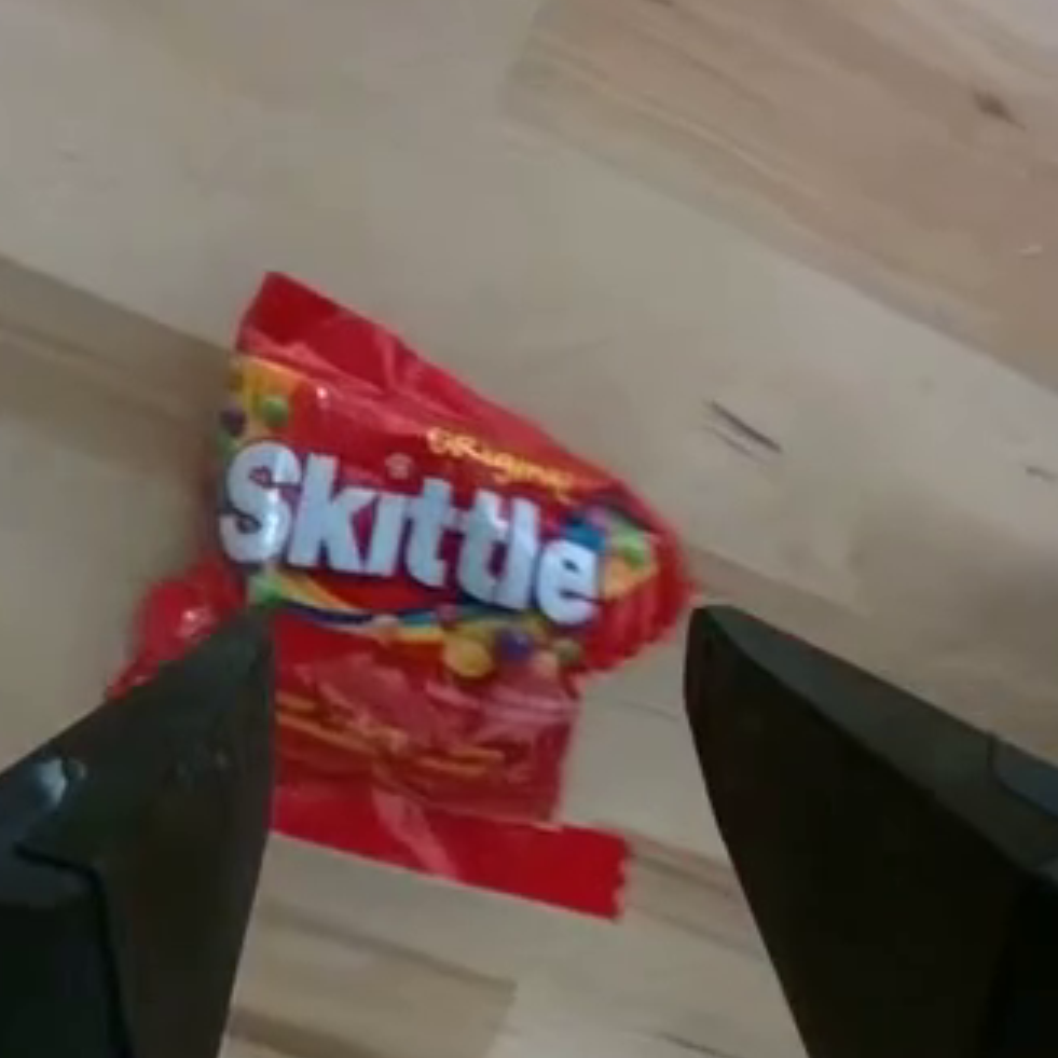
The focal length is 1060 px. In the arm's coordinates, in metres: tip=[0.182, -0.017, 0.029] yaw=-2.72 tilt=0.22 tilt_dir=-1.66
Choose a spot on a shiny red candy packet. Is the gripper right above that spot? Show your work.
Shiny red candy packet: pixel (464, 567)
Going straight down, the gripper lands at: (480, 608)
Error right in the image ≈ -0.002 m
Error up in the image ≈ 0.005 m
Image right, in the arm's axes = (cos(yaw), sin(yaw)) = (cos(-2.72), sin(-2.72)) = (-0.912, -0.409)
Image up, in the arm's axes = (-sin(yaw), cos(yaw)) = (0.409, -0.912)
Move = error right × image right + error up × image up = -0.002 × (-0.912, -0.409) + 0.005 × (0.409, -0.912) = (0.004, -0.004) m
Goal = tip + move = (0.182, -0.017) + (0.004, -0.004) = (0.186, -0.021) m
Distance to move = √(0.004² + (-0.004)²) = 0.006 m
Lined up (within 0.02 m)? 0.006 < 0.02, so yes
